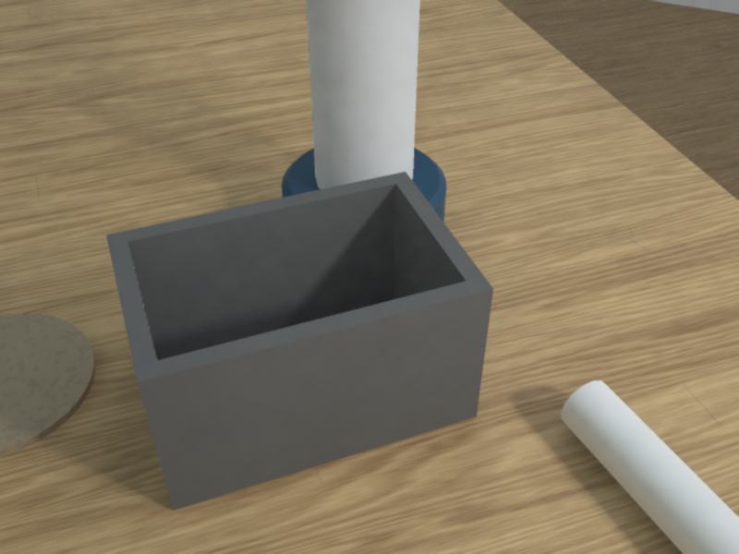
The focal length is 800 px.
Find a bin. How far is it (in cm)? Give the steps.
Location: (308, 367)
Edges: (135, 373), (492, 297)
Apparent size = √((492 − 135)² + (373 − 297)²) = 365 px
Actual size ≈ 13.8 cm
Depth = focal length × actual size / apparent size = 800 × 13.8 / 365 = 30.2 cm
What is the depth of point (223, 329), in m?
0.39
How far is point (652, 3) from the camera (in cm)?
269.2
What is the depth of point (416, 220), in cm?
35.6
